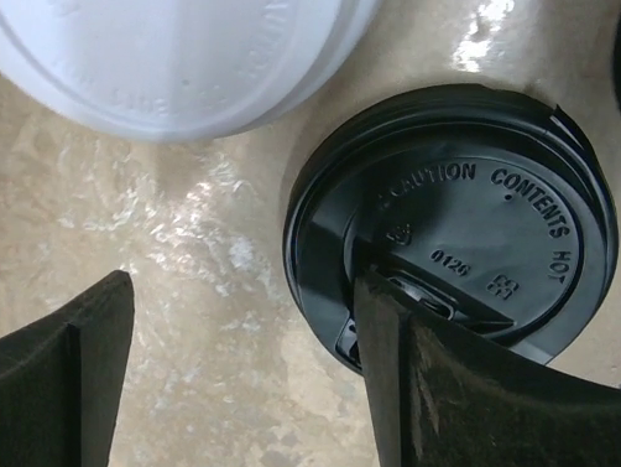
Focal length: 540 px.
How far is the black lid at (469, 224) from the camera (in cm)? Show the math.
Physical size ≈ 8.4 cm
Opposite edges: (284, 235), (615, 217)
Size in pixels = sqrt((615 - 284)^2 + (235 - 217)^2) = 331 px
Distance = focal length * physical size / size in pixels = 540 * 8.4 / 331 = 13.7 cm
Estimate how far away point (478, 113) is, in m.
0.129
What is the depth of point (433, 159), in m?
0.131
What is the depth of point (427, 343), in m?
0.093
